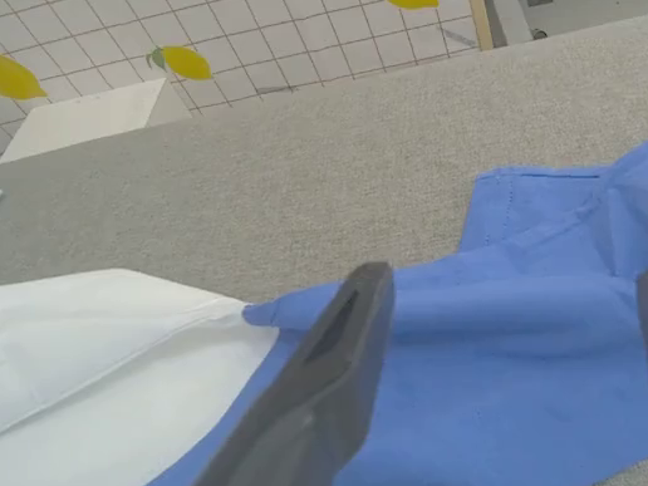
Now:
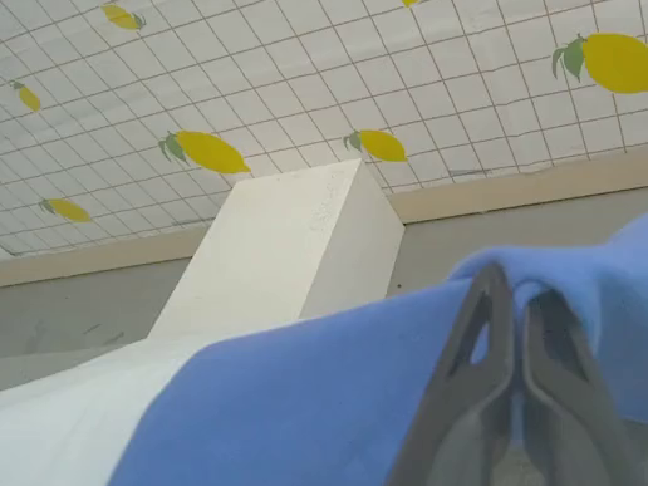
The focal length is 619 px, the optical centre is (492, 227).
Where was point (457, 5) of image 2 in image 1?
out of view
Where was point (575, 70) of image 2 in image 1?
out of view
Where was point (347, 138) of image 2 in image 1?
[150, 56]
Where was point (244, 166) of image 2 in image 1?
[40, 90]
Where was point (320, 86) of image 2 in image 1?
[120, 1]
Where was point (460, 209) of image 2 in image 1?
hidden
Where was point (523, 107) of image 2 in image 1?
[320, 22]
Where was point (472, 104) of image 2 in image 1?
[273, 20]
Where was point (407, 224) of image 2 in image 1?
hidden
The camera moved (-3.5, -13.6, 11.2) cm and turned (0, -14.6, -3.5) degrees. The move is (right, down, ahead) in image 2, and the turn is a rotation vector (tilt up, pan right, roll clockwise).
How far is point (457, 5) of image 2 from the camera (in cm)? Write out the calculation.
Match in image 1: out of view, so can't triangulate
Estimated depth ≈ 65.3 cm
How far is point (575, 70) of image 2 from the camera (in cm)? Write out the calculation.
Match in image 1: out of view, so can't triangulate
Estimated depth ≈ 69.1 cm
